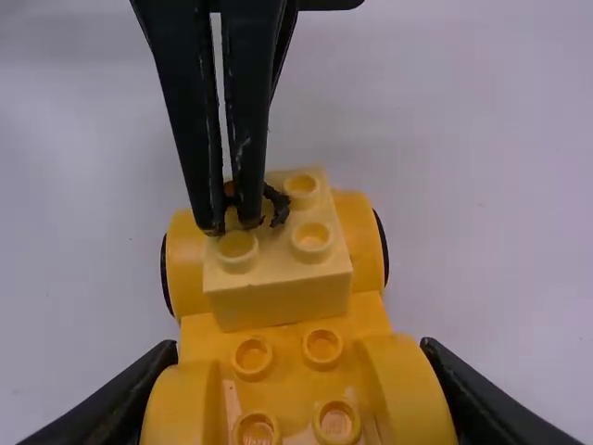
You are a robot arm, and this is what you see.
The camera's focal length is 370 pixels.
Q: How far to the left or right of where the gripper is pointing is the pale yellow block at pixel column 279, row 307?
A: 5 mm left
